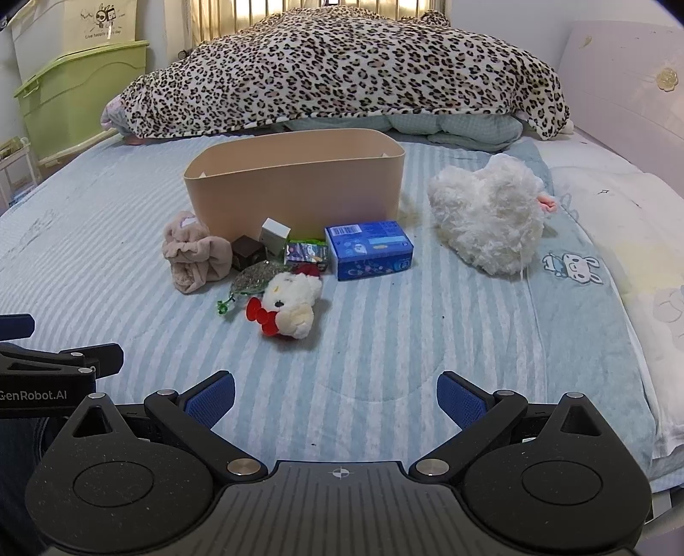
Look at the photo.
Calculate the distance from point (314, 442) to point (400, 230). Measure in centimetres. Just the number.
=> 28
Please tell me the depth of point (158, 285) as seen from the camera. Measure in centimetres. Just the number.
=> 37
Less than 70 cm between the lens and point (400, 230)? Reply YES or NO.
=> YES
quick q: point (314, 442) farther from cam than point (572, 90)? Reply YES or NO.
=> NO
